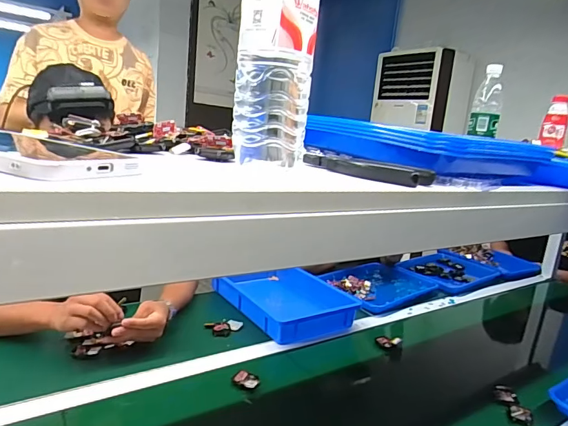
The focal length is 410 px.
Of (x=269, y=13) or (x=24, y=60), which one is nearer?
(x=269, y=13)

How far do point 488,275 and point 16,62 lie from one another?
165.3cm

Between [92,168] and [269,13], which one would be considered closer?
[92,168]

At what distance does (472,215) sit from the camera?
1.677ft

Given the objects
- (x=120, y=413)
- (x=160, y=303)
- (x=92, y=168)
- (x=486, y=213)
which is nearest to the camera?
(x=92, y=168)

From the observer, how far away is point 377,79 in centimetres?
246.0

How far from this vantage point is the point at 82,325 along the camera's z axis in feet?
2.343

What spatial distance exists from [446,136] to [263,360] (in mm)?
567

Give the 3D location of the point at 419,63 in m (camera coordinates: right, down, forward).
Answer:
(0.738, -0.816, 2.242)

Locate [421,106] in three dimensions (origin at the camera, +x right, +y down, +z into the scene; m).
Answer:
(0.761, -0.586, 2.268)

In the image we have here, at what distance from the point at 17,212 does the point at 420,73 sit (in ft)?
7.809

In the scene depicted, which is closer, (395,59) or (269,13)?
(269,13)

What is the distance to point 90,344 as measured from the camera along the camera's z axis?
2.531 ft

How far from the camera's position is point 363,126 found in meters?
0.489

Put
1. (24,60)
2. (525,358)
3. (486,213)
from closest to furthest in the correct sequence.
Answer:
(486,213), (24,60), (525,358)

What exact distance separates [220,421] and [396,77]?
2.182 metres

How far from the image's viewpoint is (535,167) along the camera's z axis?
1.750ft

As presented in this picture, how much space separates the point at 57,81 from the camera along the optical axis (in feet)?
2.797

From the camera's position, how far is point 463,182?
41.9 centimetres

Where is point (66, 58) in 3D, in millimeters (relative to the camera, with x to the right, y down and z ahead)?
(-678, -483, 1282)

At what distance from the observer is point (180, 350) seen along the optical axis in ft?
2.683

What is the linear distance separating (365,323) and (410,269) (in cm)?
46.9

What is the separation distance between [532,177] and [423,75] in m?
1.888
